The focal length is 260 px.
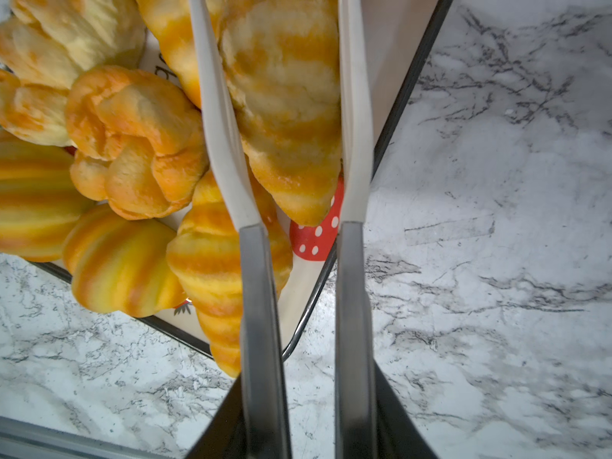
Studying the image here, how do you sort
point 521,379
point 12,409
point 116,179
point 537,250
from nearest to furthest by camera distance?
point 116,179 < point 537,250 < point 521,379 < point 12,409

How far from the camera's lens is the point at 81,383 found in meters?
0.263

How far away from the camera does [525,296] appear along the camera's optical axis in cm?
17.4

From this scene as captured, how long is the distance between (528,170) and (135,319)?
0.322 metres

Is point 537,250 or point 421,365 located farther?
point 421,365

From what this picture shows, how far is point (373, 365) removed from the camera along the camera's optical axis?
0.064 m

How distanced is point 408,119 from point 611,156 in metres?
0.122

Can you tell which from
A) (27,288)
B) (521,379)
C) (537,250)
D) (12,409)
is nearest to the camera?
(537,250)

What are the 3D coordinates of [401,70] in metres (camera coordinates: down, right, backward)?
(-0.092, 0.059, -0.154)

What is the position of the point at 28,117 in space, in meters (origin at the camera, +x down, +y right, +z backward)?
(-0.064, -0.167, -0.158)

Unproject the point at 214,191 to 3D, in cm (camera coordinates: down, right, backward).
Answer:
(-2.2, -5.5, -15.7)

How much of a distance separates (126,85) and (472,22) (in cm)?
20.7

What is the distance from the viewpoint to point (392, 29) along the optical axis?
0.151 m

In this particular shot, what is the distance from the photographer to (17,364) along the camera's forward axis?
273 mm

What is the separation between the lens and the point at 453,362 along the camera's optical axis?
0.633ft

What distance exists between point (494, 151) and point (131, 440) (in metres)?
0.397

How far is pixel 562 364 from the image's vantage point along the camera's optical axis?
17.9cm

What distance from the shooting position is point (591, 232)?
15.9cm

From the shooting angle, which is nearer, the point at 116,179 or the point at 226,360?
the point at 116,179

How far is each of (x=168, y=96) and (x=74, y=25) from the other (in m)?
0.058

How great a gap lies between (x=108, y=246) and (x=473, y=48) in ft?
0.832

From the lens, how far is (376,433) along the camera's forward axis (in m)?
0.062

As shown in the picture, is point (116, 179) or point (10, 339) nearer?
point (116, 179)
